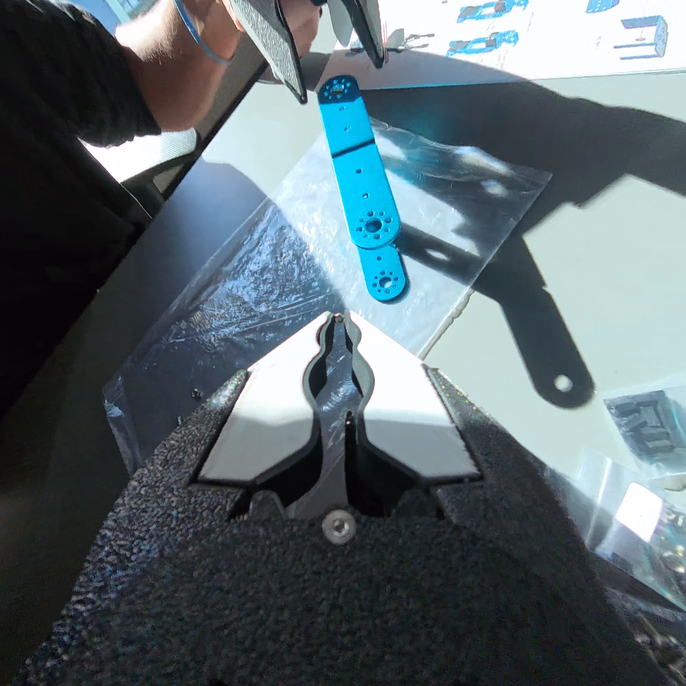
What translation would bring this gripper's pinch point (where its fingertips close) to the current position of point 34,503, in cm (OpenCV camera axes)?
(-21.6, 12.8, 5.0)

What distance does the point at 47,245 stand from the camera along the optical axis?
0.837 ft

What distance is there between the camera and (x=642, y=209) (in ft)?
0.532

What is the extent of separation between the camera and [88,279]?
279 millimetres

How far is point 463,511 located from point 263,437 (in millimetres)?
47

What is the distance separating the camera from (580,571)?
0.161 feet

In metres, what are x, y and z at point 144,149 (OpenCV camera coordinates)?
(-0.357, -0.348, 0.518)

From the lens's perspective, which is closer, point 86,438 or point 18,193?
point 86,438

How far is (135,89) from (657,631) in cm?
56.5

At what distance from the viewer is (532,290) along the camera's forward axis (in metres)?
0.164

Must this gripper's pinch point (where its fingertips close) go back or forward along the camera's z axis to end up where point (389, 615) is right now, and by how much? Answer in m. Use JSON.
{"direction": "back", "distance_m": 0.111}

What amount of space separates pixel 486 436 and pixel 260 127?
32.5 cm

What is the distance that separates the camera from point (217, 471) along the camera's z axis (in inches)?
2.55

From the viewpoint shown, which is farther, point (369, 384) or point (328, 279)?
point (328, 279)

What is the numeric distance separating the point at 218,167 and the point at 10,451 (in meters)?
0.290

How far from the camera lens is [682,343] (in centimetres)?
13.8

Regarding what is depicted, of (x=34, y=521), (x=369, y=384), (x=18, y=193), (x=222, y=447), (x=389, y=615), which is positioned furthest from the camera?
(x=18, y=193)

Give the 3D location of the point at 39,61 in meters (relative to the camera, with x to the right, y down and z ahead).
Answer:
(-0.269, -0.250, 0.255)

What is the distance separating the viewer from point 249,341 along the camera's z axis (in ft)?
0.661

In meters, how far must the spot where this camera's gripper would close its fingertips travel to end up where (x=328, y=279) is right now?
0.057

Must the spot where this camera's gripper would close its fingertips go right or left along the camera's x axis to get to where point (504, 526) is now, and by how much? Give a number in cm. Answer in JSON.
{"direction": "right", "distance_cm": 3.2}

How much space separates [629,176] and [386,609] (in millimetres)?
249

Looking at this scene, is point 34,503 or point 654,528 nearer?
point 654,528

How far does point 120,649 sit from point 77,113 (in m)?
0.446

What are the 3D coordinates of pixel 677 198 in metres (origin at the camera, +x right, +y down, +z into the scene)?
(0.185, -0.080, 0.160)

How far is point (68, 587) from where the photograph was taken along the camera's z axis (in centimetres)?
17.6

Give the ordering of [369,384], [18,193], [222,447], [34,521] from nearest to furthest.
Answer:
[222,447] → [369,384] → [34,521] → [18,193]
